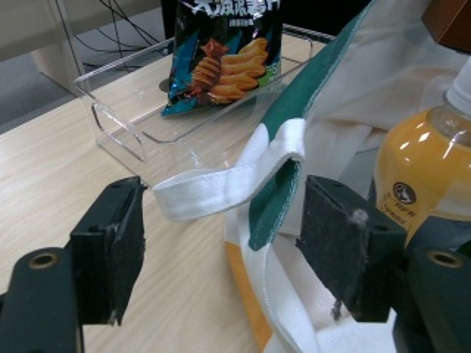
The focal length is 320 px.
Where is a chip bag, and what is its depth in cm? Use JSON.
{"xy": [227, 31], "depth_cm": 31.6}
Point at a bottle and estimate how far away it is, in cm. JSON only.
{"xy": [442, 169], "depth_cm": 13.0}
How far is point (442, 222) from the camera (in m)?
0.140
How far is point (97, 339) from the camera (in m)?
0.217
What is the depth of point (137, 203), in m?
0.089
